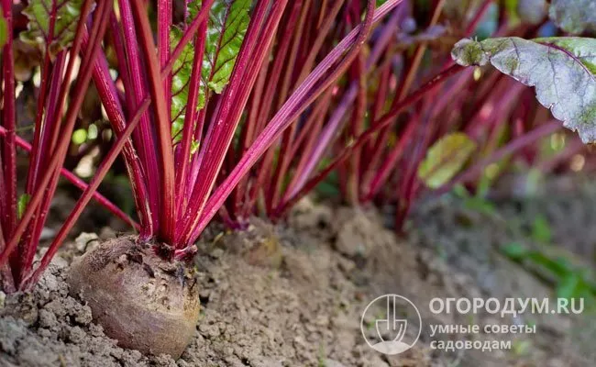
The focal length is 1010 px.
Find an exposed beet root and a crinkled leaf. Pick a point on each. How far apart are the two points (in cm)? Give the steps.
Exposed beet root: pixel (137, 296), depth ≈ 64.8 cm
Crinkled leaf: pixel (182, 85), depth ≈ 67.4 cm
Difference in the image plane ≈ 14.0 cm
Depth difference = 67.4 - 64.8 = 2.6 cm
Distance = √(difference in the image plane² + depth difference²) = √(14.0² + 2.6²) = 14.2 cm
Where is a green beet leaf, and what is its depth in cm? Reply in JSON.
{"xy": [446, 159], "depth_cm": 95.4}
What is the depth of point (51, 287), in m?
0.656
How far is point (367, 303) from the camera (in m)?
0.822
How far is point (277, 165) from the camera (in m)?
0.794
